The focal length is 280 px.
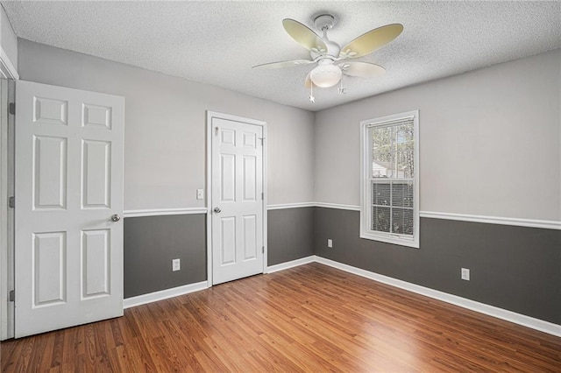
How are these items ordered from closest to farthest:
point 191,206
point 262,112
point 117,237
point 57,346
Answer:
point 57,346 < point 117,237 < point 191,206 < point 262,112

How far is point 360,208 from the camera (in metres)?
4.03

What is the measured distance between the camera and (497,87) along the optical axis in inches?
111

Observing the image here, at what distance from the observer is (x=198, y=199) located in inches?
136

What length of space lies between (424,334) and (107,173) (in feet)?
10.6

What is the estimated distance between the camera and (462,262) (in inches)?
120

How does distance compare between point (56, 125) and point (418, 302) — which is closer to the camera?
point (56, 125)

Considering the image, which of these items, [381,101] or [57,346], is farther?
[381,101]

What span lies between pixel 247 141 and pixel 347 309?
2.44 meters

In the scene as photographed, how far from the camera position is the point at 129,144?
296cm

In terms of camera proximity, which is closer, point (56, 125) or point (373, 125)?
point (56, 125)

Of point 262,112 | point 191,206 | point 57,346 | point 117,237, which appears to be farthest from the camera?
point 262,112

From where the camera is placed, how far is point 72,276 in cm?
251

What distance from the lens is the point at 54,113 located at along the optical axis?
245 centimetres

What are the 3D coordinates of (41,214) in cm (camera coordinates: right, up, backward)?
(-204, -24, -240)

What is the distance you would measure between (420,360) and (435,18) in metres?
2.53

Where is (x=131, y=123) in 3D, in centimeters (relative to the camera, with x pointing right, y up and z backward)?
(-158, 66, -297)

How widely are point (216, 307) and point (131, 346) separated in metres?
0.88

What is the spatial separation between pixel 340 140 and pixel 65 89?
3.40m

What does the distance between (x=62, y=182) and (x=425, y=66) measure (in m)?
3.65

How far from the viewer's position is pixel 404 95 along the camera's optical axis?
3543mm

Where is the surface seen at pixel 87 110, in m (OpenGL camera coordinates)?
(-1.78, 0.70, -2.58)

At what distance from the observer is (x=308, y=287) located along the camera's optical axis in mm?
3543
